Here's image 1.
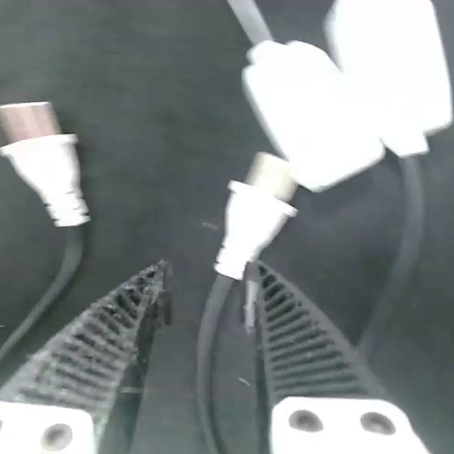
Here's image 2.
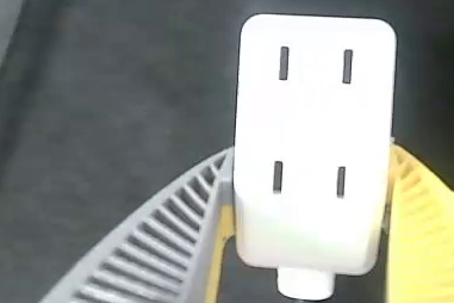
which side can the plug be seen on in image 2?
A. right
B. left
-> A
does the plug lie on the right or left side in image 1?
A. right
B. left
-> B
